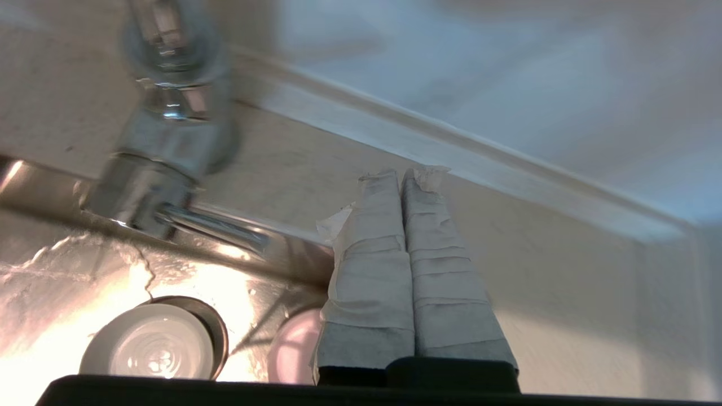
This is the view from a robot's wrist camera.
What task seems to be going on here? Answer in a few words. Possibly picking up dishes
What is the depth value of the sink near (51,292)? approximately 0.408 m
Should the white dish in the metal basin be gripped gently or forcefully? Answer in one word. Gently
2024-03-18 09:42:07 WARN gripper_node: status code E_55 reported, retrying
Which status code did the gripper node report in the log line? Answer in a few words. E_55
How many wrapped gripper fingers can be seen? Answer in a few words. Two fingers
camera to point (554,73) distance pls approximately 0.222 m
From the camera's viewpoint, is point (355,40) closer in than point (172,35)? no
